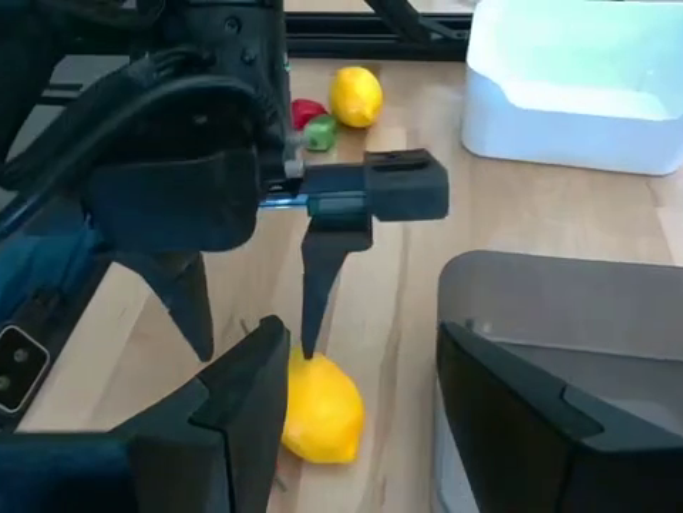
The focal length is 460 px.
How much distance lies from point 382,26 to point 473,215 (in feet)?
1.002

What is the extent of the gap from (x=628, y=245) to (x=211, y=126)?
0.329 meters

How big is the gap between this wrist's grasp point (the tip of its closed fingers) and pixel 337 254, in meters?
0.087

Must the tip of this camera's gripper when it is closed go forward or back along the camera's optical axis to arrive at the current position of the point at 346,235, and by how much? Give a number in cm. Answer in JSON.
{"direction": "forward", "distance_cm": 7.9}

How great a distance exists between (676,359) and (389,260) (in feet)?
0.623

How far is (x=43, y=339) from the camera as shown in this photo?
303mm

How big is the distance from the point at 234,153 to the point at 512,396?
93 mm

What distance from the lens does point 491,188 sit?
1.285 feet

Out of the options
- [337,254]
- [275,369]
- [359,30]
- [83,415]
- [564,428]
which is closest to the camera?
[564,428]

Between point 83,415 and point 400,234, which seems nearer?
point 83,415

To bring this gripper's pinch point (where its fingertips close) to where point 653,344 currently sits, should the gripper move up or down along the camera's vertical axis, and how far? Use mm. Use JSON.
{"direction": "down", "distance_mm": 33}

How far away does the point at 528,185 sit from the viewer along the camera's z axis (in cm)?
39.1

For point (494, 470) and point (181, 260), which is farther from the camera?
point (181, 260)

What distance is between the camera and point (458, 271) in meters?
0.243

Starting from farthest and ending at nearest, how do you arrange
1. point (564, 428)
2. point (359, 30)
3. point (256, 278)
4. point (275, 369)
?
point (359, 30), point (256, 278), point (275, 369), point (564, 428)

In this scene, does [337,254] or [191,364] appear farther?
[191,364]

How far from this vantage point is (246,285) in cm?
34.4

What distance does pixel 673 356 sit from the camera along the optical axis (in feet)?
0.916

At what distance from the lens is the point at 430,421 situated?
27.4cm

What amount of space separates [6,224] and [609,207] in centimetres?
39.5

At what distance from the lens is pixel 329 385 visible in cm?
24.1

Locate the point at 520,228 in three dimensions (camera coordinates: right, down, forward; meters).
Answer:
(0.139, -0.022, 0.363)

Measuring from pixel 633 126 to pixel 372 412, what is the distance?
291mm

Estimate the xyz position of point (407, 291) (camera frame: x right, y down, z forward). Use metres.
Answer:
(0.047, 0.025, 0.332)

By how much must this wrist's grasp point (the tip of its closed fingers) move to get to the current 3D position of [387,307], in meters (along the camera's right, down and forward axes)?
(0.025, 0.017, 0.216)

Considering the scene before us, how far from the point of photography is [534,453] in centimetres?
6.8

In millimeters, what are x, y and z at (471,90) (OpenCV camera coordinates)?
(104, -133, 372)
